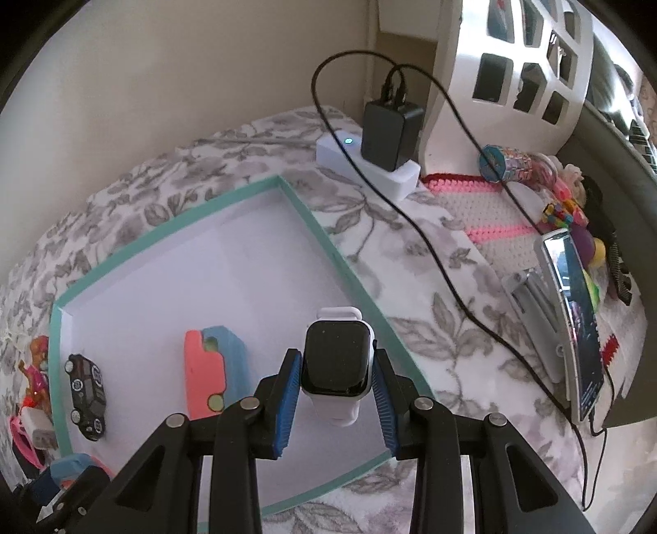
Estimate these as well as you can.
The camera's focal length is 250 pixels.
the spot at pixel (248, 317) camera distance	0.172 m.
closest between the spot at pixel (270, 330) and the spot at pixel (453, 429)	The spot at pixel (453, 429).
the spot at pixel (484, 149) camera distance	0.260 m.
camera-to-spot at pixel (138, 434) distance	0.121 m.
